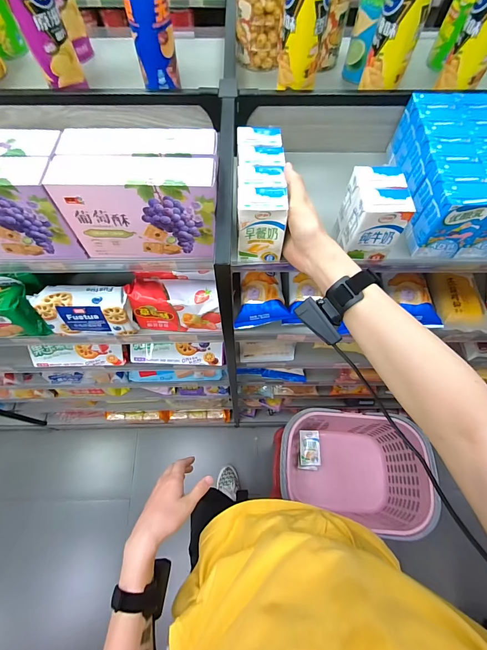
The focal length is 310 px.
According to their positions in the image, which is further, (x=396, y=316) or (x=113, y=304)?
(x=113, y=304)

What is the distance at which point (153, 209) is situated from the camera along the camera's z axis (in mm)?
399

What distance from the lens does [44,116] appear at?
532mm

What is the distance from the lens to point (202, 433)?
171.0 centimetres

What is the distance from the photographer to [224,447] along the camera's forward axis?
5.519ft

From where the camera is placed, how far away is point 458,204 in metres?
0.41

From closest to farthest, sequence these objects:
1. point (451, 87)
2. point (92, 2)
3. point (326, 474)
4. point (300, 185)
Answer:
point (300, 185), point (451, 87), point (326, 474), point (92, 2)

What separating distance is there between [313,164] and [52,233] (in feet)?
1.57

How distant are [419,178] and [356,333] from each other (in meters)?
0.29

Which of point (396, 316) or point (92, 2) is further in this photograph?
point (92, 2)

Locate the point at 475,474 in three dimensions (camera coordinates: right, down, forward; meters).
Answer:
(0.214, 0.138, 0.291)

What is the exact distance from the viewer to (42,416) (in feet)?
4.71

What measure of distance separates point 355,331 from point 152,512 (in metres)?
0.41

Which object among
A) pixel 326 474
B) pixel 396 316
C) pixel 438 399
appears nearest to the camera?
pixel 438 399

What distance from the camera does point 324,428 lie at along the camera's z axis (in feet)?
3.64

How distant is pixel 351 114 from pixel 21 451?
2460 millimetres

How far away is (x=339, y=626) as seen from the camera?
267 millimetres

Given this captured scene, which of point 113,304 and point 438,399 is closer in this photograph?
point 438,399

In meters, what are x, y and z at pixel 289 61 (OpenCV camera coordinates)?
(0.077, -0.435, 0.520)

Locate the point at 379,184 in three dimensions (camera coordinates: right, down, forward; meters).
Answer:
(0.182, -0.188, 0.420)

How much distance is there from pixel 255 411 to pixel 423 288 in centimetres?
105.3

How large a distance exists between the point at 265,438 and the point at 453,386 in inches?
55.24

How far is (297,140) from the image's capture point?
0.64 meters
